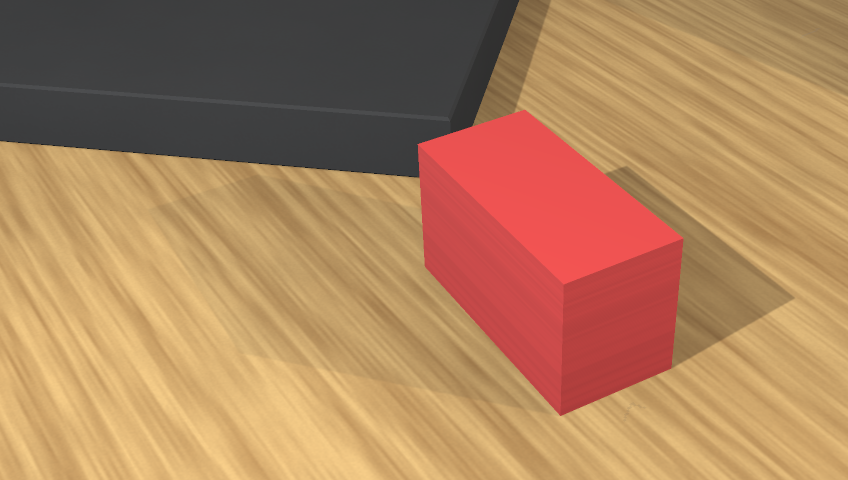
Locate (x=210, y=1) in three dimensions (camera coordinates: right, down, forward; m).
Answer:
(-0.069, -0.077, 0.407)

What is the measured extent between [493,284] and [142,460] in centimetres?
8.6

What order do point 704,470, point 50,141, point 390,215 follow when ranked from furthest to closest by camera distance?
point 50,141 → point 390,215 → point 704,470

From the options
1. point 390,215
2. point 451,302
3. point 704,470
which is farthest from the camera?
point 390,215

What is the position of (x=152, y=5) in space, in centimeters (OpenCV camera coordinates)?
(-8.8, -7.6, 40.7)

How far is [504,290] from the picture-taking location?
0.927 feet

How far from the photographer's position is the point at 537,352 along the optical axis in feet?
0.909

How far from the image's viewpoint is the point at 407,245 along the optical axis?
330 millimetres

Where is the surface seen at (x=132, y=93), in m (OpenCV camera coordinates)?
(-0.083, -0.042, 0.361)

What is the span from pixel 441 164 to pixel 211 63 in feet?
0.360

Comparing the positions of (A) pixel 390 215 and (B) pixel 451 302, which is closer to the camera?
(B) pixel 451 302

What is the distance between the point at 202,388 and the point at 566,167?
0.098m

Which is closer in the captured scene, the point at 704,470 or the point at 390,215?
the point at 704,470

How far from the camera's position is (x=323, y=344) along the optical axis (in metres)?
0.300

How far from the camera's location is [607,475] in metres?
0.262

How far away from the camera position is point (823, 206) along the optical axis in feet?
1.102

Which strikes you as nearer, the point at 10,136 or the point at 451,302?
the point at 451,302

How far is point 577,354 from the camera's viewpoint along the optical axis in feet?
0.882

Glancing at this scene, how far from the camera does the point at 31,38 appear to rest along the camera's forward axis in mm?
392

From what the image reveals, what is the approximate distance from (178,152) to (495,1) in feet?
0.363

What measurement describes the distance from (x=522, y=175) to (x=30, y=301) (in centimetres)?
12.9

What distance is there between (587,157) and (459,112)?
0.039 meters

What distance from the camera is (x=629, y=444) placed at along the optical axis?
26.9 centimetres
